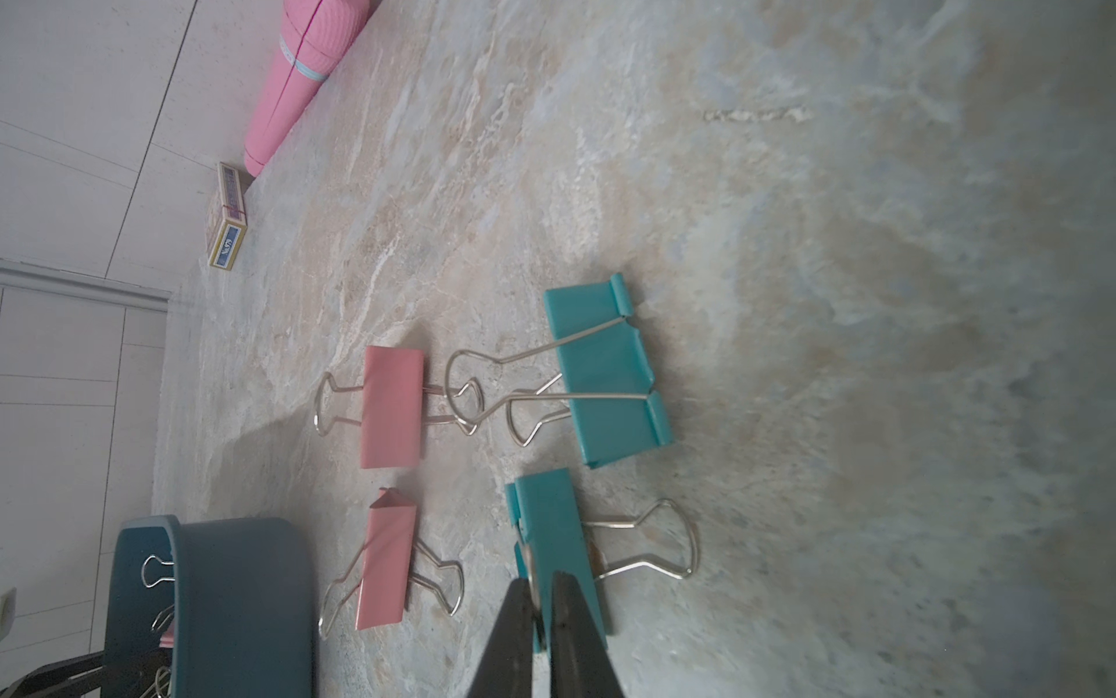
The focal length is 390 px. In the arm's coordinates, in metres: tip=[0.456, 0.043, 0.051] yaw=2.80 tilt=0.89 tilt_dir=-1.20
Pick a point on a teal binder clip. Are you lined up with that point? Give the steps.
Teal binder clip: pixel (556, 532)
Where the gripper would land, going straight down: (611, 561)
Offset right in the picture ≈ -0.012 m
Offset up in the picture ≈ 0.009 m
Picture right, in the arm's axes = (cos(yaw), sin(yaw)) = (cos(2.80), sin(2.80)) = (-0.942, 0.335)
Picture up, in the arm's axes = (-sin(yaw), cos(yaw)) = (-0.335, -0.942)
Move = offset right × picture right + offset up × picture up = -0.012 × (-0.942, 0.335) + 0.009 × (-0.335, -0.942) = (0.008, -0.012) m
Target = tip + move = (0.456, 0.043) + (0.008, -0.012) = (0.464, 0.031) m
Distance to move = √(0.008² + (-0.012)²) = 0.014 m
Lined up (within 0.02 m)? 0.014 < 0.02, so yes
